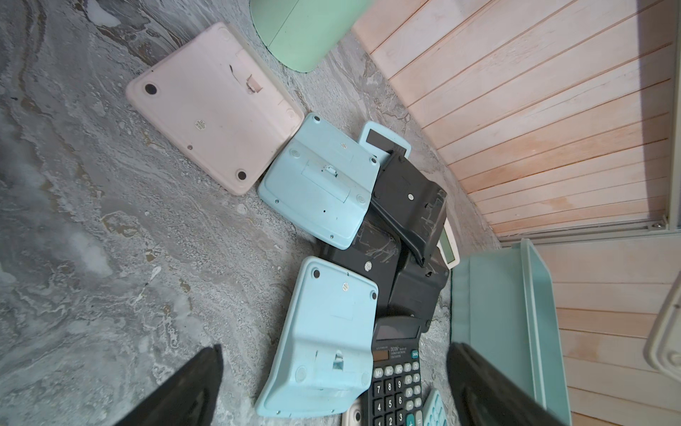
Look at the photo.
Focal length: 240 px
1. Euclidean distance, fingertips → the black calculator in cm?
26.8
